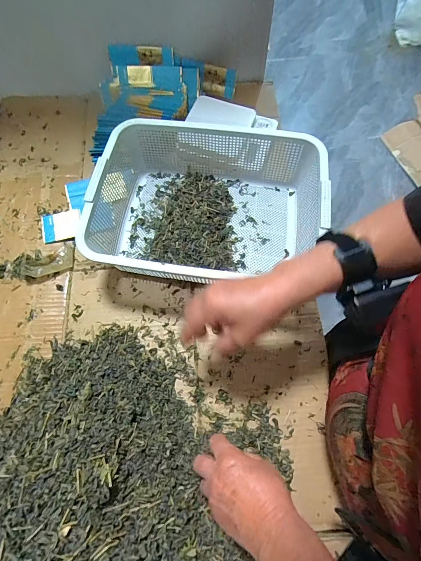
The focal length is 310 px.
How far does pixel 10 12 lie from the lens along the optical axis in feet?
1.827

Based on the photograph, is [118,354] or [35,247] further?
[35,247]

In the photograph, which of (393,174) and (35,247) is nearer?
(35,247)

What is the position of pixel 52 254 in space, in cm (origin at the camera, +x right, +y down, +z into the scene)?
(-27.5, -4.5, 53.4)

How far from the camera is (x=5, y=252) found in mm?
541

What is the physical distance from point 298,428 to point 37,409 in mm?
350

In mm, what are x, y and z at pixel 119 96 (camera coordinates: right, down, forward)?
(-177, -357, 593)

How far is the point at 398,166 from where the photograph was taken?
158.7 cm

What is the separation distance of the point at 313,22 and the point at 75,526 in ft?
9.376

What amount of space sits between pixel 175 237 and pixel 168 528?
385 mm

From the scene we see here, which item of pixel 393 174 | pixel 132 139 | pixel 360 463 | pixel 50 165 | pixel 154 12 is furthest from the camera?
pixel 393 174

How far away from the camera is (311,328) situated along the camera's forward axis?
0.482m

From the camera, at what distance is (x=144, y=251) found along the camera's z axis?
52.7 centimetres

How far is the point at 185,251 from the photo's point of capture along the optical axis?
499mm

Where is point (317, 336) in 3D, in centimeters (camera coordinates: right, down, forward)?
(16.7, 8.7, 47.6)

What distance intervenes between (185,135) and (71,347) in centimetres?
39.4

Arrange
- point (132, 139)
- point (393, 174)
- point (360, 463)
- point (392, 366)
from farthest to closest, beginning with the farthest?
point (393, 174), point (132, 139), point (360, 463), point (392, 366)

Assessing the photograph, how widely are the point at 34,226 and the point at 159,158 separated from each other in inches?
10.28

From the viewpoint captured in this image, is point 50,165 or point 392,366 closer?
point 392,366

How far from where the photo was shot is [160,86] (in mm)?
615

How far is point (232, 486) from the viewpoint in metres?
0.324

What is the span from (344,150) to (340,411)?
164.4 cm

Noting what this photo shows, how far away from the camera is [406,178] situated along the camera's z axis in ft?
5.037
